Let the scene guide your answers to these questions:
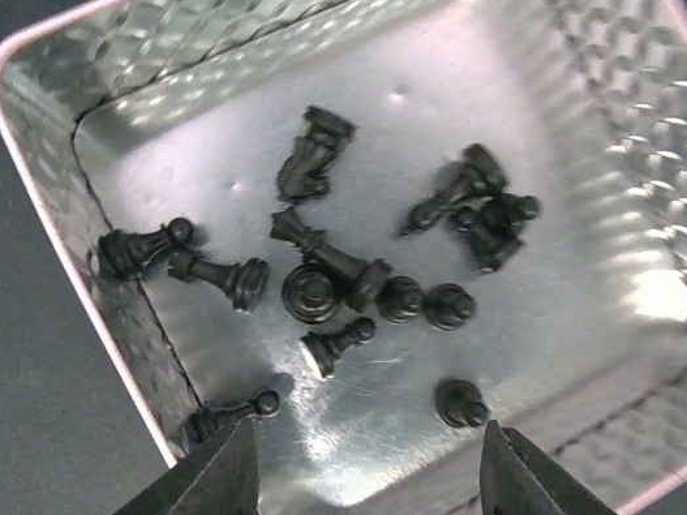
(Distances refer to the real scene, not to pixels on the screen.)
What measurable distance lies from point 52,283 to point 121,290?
36 mm

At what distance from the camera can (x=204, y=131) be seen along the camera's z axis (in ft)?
0.56

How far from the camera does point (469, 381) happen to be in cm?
17.1

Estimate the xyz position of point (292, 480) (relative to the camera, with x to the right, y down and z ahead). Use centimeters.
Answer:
(-1.6, 7.2, 16.3)

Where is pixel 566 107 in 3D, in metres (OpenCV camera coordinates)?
(0.080, -0.054, 0.182)

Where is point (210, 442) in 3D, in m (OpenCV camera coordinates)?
(-0.021, 0.030, 0.082)

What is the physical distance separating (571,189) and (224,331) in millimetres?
130

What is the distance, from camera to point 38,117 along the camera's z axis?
0.467ft

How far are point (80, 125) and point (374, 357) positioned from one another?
0.390 feet

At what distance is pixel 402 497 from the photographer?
0.544 ft

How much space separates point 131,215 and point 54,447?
0.251 feet

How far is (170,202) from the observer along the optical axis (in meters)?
0.17

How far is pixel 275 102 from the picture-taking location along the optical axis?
173mm

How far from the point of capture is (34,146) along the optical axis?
13.2cm

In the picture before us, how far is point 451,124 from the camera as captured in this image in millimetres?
178

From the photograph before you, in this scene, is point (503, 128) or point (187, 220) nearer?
point (187, 220)

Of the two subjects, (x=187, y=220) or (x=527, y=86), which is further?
(x=527, y=86)

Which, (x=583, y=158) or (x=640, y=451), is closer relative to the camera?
(x=640, y=451)

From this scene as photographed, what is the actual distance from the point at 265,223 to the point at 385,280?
44mm

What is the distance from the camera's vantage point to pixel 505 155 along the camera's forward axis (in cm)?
17.9

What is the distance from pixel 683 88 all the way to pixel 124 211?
0.17 meters
